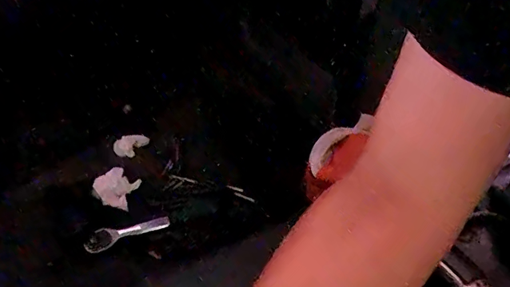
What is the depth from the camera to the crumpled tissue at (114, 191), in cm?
69.4
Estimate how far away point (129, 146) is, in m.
0.775
